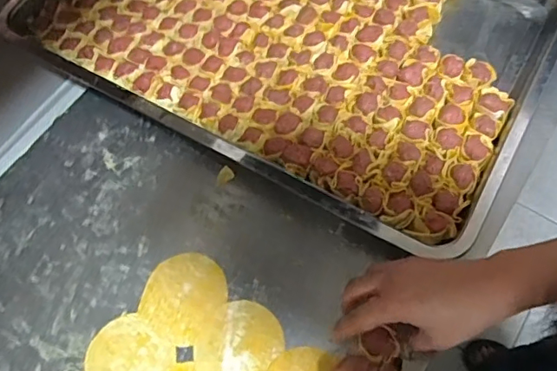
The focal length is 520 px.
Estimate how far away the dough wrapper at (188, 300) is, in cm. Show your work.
Endpoints: (211, 259), (157, 334)
True span ≈ 8.8 cm
Span in pixels = sqrt((211 - 157)^2 + (334 - 259)^2) = 92 px
Depth = focal length * true span / span in pixels = 520 * 8.8 / 92 = 49.7 cm
